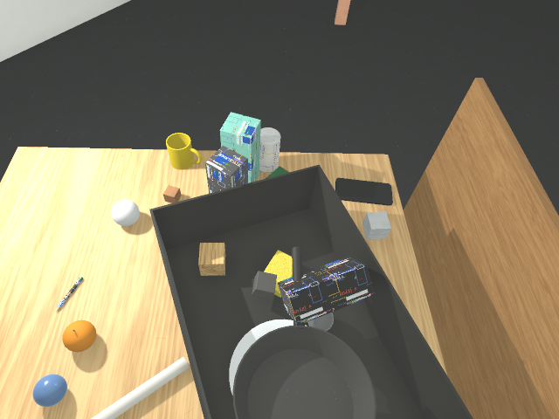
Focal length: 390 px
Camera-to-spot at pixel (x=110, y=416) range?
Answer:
73.1 centimeters
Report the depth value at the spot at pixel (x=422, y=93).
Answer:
261.5 centimeters
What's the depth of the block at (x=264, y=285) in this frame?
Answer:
84.7 centimeters
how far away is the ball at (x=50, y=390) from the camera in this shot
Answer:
72.2 centimeters
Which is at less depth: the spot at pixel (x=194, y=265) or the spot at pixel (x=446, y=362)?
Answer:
The spot at pixel (x=194, y=265)
